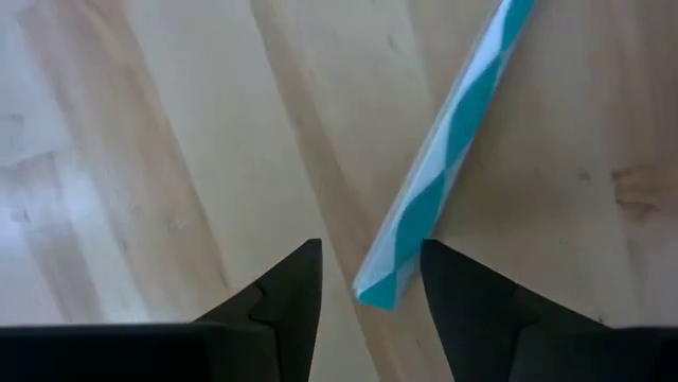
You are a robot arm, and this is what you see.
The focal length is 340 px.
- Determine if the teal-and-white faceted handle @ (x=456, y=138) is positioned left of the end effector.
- no
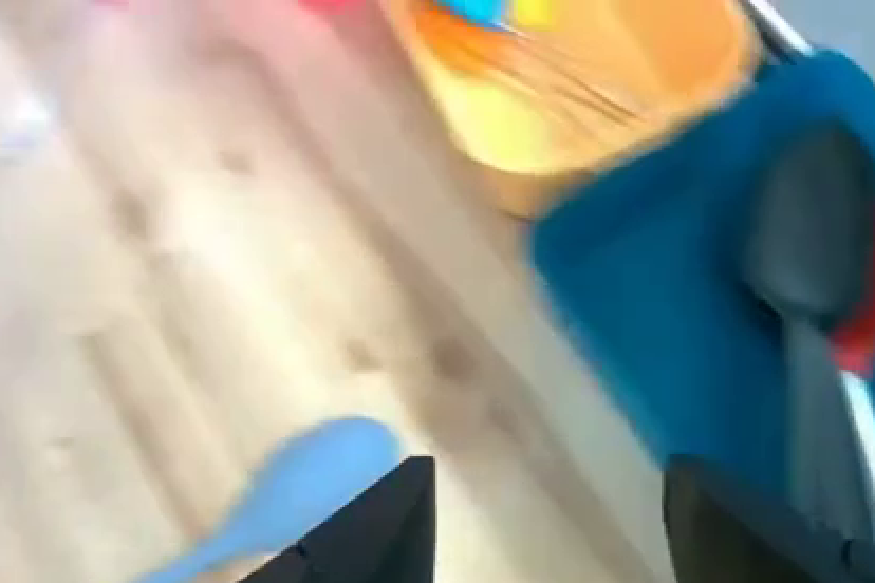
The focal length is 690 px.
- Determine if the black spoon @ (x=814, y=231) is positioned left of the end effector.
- no
